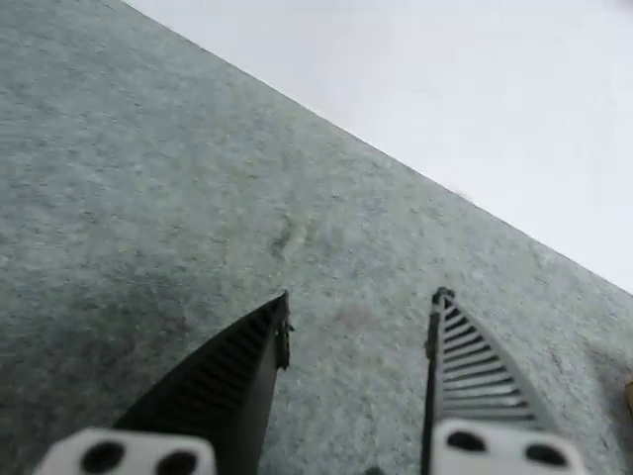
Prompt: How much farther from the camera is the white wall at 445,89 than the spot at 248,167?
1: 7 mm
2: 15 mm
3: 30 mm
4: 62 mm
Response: 4

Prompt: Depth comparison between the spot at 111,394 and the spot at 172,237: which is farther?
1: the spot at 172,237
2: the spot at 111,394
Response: 1

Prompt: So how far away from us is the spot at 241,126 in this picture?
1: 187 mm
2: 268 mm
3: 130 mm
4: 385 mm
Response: 4

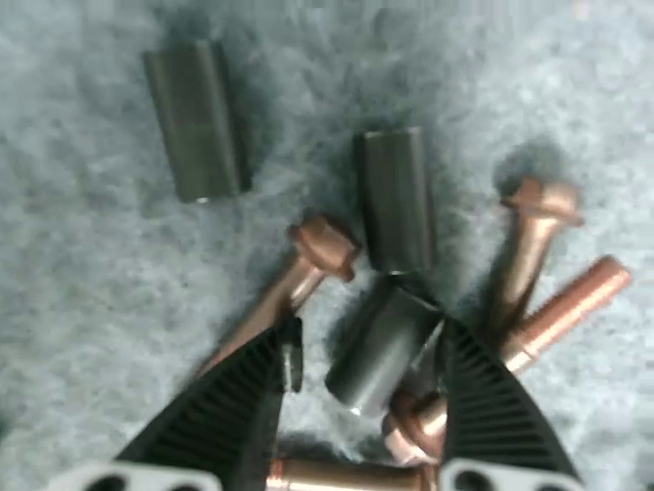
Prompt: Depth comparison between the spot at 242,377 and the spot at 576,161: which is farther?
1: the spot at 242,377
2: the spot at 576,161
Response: 2

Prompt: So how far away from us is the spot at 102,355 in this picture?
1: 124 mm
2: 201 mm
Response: 1

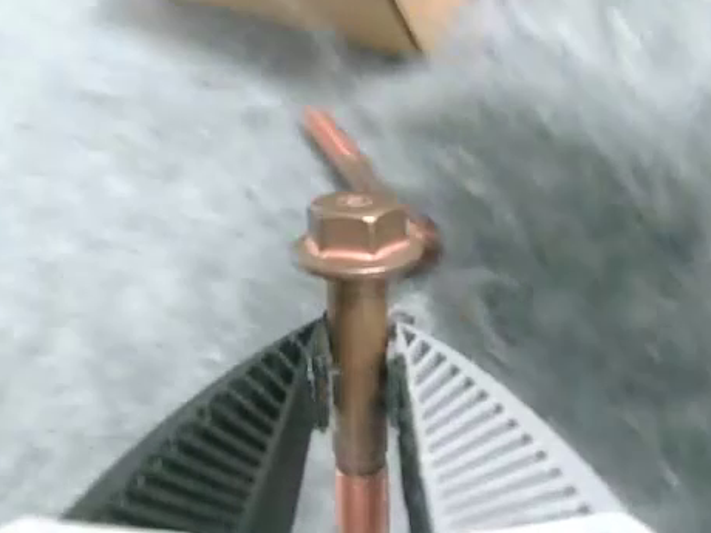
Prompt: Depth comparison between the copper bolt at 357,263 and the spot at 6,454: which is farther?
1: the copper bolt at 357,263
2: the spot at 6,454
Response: 2

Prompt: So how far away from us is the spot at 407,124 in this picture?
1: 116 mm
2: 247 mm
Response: 2

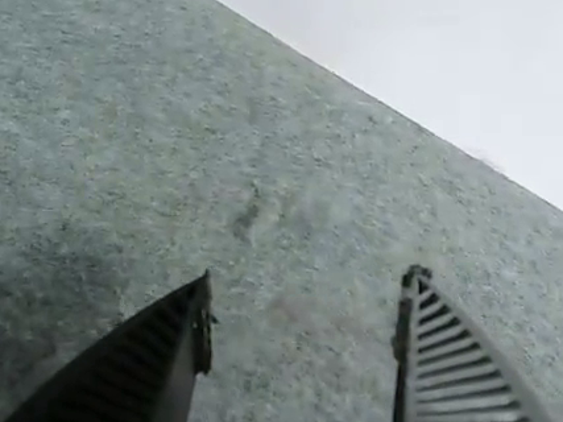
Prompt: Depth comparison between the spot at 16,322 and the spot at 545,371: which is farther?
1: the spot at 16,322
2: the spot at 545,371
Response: 2

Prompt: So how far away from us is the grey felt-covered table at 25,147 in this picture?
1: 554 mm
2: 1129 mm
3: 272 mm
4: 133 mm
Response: 3

